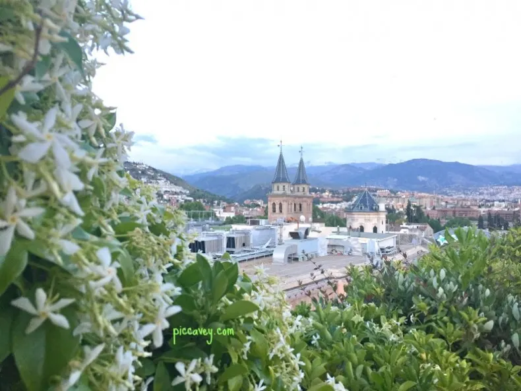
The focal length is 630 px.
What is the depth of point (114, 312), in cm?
31.6
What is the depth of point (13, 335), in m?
0.305
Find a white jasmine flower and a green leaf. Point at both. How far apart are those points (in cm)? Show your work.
White jasmine flower: pixel (43, 310), depth: about 30.1 cm
Green leaf: pixel (72, 50), depth: about 32.7 cm
Difference in the image plane: about 13.1 cm
Depth difference = 32.7 - 30.1 = 2.6 cm
Distance = sqrt(difference in the image plane^2 + depth difference^2) = sqrt(13.1^2 + 2.6^2) = 13.4 cm
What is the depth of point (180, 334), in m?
0.384
